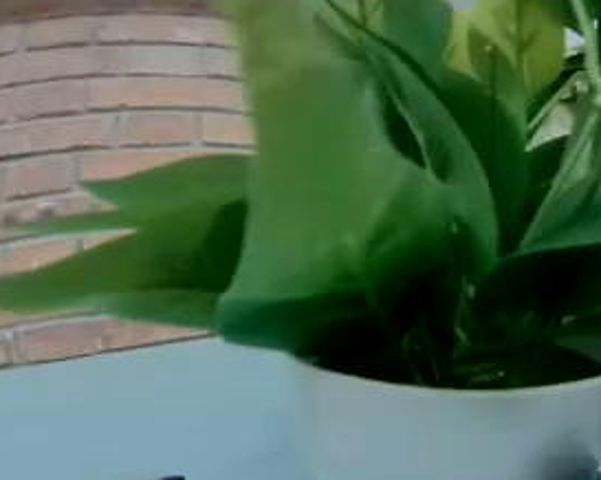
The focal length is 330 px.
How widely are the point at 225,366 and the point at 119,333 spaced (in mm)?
212

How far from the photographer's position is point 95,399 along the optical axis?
1.006 feet

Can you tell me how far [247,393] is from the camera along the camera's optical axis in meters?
0.298

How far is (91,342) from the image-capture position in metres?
0.470

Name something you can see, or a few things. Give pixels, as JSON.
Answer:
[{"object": "potted plant", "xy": [456, 450]}]

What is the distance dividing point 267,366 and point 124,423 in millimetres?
161

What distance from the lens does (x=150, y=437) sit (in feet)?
0.758

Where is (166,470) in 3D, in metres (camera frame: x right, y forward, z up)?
(-0.097, 0.187, -0.142)

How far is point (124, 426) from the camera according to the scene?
0.826 ft

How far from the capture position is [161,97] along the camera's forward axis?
1.738 feet

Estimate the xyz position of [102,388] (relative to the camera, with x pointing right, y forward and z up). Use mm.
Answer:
(-228, 338, -149)

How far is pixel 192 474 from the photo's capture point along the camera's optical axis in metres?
0.180

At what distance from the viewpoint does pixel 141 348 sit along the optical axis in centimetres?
49.0
